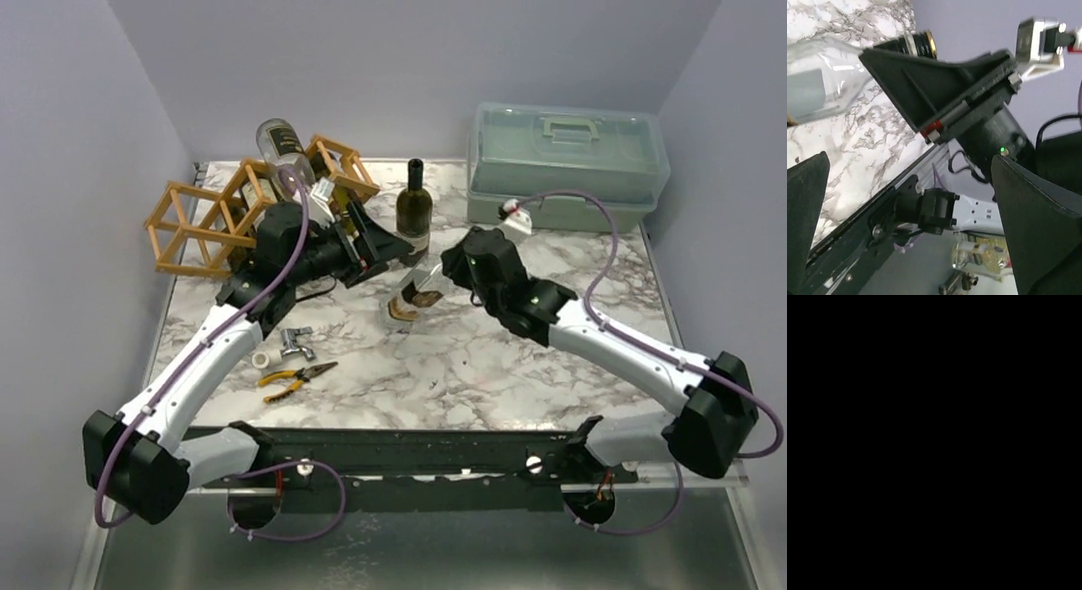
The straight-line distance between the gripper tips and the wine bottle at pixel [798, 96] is 11.6 cm.
